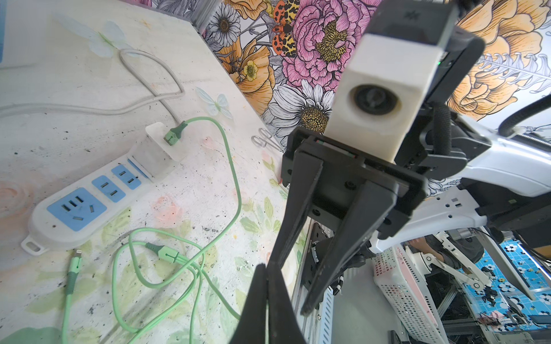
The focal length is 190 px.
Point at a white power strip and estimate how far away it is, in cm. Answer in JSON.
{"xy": [69, 215], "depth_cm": 19.6}
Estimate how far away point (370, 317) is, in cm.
57.6
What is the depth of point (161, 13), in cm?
56.1
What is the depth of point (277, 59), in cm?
66.9
